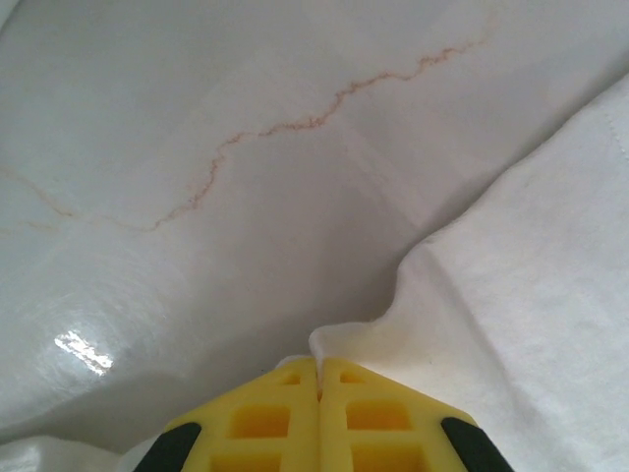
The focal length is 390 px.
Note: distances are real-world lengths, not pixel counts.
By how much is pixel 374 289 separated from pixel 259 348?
0.04m

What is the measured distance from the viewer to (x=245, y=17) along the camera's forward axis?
97 mm

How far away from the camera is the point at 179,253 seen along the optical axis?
0.11 metres

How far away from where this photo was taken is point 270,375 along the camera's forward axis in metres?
0.08

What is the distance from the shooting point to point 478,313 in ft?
0.38

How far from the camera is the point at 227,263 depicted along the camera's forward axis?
108 mm

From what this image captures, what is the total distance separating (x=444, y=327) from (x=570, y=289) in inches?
1.63

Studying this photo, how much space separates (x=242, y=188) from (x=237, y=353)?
0.05 meters

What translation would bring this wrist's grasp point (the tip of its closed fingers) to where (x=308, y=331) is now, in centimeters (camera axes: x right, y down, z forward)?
(-0.4, -0.7, 1.9)

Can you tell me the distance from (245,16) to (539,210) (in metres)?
0.10

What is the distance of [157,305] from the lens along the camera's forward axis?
0.354 ft

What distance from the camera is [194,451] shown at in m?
0.06

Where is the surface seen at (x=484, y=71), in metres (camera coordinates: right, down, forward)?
(0.046, -0.045, 0.104)

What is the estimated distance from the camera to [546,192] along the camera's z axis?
0.365ft

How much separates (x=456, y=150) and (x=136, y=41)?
8.9cm

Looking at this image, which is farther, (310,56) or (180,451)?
(310,56)

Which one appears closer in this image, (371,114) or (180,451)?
(180,451)

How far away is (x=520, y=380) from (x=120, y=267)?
0.409 feet

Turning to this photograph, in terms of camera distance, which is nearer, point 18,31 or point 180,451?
point 180,451

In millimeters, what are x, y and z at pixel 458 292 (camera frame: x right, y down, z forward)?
(42, 17, 112)

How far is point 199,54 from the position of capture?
98mm

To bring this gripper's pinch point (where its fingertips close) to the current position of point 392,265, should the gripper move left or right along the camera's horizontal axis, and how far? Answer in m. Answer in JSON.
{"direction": "right", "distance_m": 0.021}

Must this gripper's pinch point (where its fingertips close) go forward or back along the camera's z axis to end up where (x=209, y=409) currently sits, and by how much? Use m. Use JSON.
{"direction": "back", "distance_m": 0.025}

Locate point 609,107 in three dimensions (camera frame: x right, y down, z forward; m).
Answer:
(0.084, -0.036, 0.108)

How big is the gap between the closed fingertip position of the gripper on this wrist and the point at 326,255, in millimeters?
33
